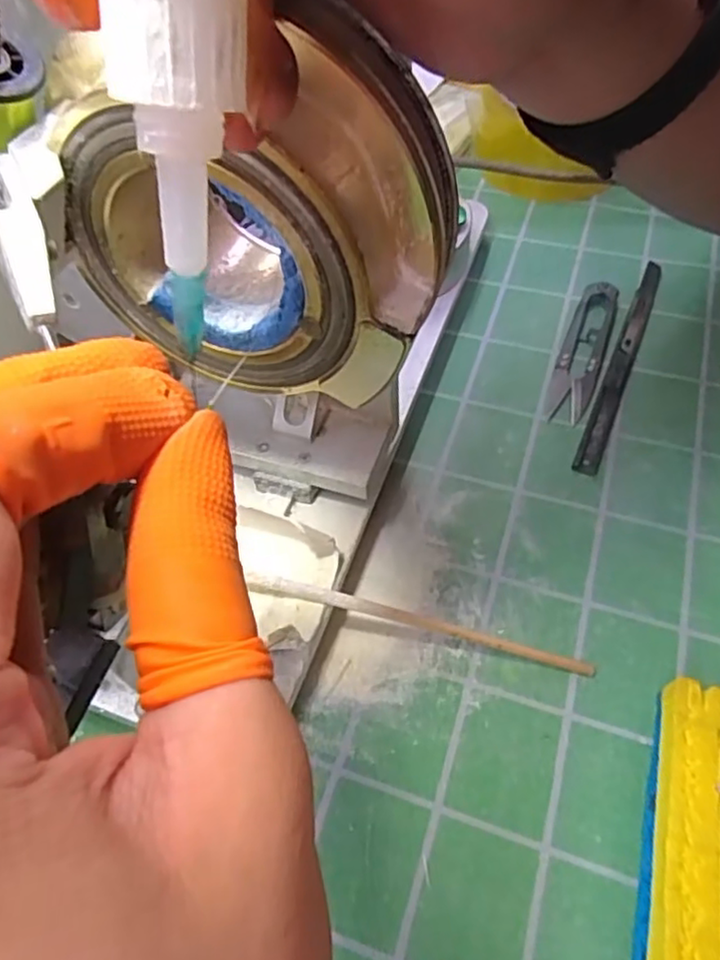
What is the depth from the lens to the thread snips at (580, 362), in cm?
35.2
